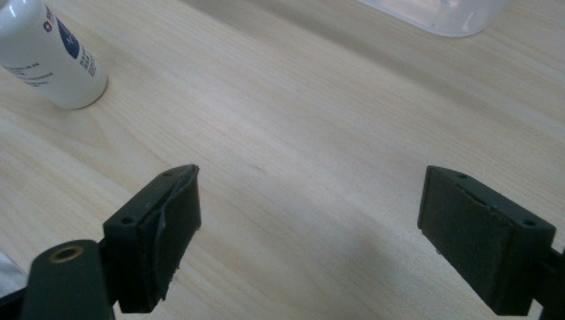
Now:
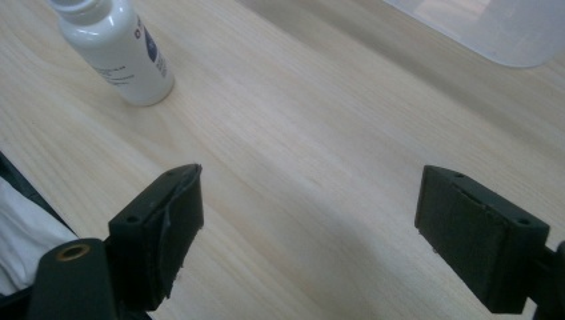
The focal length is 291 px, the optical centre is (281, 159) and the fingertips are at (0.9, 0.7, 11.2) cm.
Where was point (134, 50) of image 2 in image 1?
[46, 45]
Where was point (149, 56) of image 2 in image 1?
[69, 52]
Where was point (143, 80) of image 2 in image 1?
[66, 79]
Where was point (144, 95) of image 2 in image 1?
[72, 96]
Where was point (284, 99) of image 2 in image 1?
[224, 89]
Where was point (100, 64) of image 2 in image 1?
[10, 62]
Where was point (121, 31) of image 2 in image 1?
[26, 23]
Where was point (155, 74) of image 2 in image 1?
[80, 72]
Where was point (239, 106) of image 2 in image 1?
[177, 99]
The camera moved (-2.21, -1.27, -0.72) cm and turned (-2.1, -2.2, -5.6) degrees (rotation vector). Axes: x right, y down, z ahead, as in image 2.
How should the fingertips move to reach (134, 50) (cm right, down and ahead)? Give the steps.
Same point in image 1: (46, 45)
Lens distortion: small
Without the rotation = (46, 45) rotated by (2.1, 2.2, 5.6) degrees = (73, 14)
Disparity in x = 73 − 134 = -61 px
Pixels from centre = 73 − 281 = -208 px
Depth = (focal length × move right − pixels from centre × move ahead) / disparity = (291 × (-2.21) − (-208) × (-0.72)) / (-61) = (-643.11 − 149.76) / (-61) = -792.87 / (-61) = 13.0 cm
Right of the camera = (x − centre x) × depth / focal length = (134 − 281) × 13.0 / 291 = -6.6 cm
Down from the camera = (y − centre y) × depth / focal length = (50 − 159) × 13.0 / 291 = -4.9 cm
Offset = (right, down, depth) − fingertips = (-6.6, -4.9, 13.0) − (0.9, 0.7, 11.2) = (-7.5, -5.6, 1.8) cm
Between the fingers? no
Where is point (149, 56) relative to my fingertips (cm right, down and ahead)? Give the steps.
Same point in image 1: (69, 52)
Lens distortion: small
Without the rotation = (69, 52) rotated by (2.1, 2.2, 5.6) degrees = (94, 23)
Disparity in x = 94 − 149 = -55 px
Pixels from centre = 94 − 281 = -187 px
Depth = (focal length × move right − pixels from centre × move ahead) / disparity = (291 × (-2.21) − (-187) × (-0.72)) / (-55) = (-643.11 − 134.64) / (-55) = -777.75 / (-55) = 14.1 cm
Right of the camera = (x − centre x) × depth / focal length = (149 − 281) × 14.1 / 291 = -6.4 cm
Down from the camera = (y − centre y) × depth / focal length = (56 − 159) × 14.1 / 291 = -5.0 cm
Offset = (right, down, depth) − fingertips = (-6.4, -5.0, 14.1) − (0.9, 0.7, 11.2) = (-7.3, -5.7, 2.9) cm
Between the fingers? no
